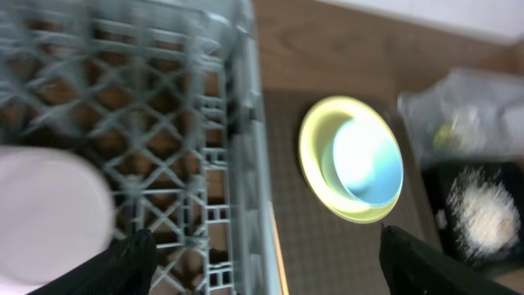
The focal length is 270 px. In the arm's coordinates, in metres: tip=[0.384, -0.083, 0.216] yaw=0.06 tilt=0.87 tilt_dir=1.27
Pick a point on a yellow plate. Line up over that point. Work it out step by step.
Yellow plate: at (337, 109)
Where the gripper would land: (184, 242)
Offset right in the picture ≈ 0.209 m
Offset up in the picture ≈ 0.196 m
Picture right, in the arm's axes = (cos(yaw), sin(yaw)) = (cos(0.06), sin(0.06)) = (0.998, 0.060)
Picture up, in the arm's axes = (-sin(yaw), cos(yaw)) = (-0.060, 0.998)
Move = offset right · picture right + offset up · picture up = 0.209 · (0.998, 0.060) + 0.196 · (-0.060, 0.998) = (0.197, 0.208) m
Target = tip + move = (0.384, -0.083) + (0.197, 0.208) = (0.581, 0.125) m
Distance to move = √(0.197² + 0.208²) = 0.286 m
Lined up to begin with (within 0.02 m)? 0.286 ≥ 0.02, so no
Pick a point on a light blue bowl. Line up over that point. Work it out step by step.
Light blue bowl: at (363, 169)
Where the gripper would land: (184, 242)
Offset right in the picture ≈ 0.259 m
Offset up in the picture ≈ 0.109 m
Picture right, in the arm's axes = (cos(yaw), sin(yaw)) = (cos(0.06), sin(0.06)) = (0.998, 0.060)
Picture up, in the arm's axes = (-sin(yaw), cos(yaw)) = (-0.060, 0.998)
Move = offset right · picture right + offset up · picture up = 0.259 · (0.998, 0.060) + 0.109 · (-0.060, 0.998) = (0.252, 0.124) m
Target = tip + move = (0.384, -0.083) + (0.252, 0.124) = (0.636, 0.041) m
Distance to move = √(0.252² + 0.124²) = 0.281 m
Lined up to begin with (within 0.02 m)? 0.281 ≥ 0.02, so no
